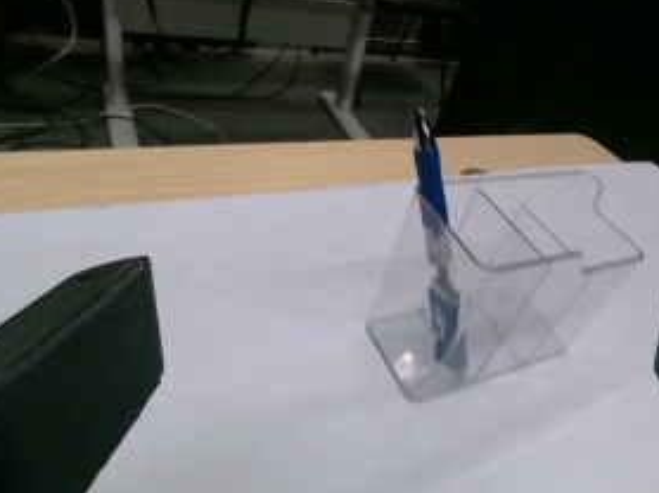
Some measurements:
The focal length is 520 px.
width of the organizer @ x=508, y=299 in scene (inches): 5.9
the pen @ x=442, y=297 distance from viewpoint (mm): 242
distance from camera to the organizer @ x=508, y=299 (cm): 24.4
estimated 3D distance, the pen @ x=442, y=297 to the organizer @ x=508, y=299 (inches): 1.3
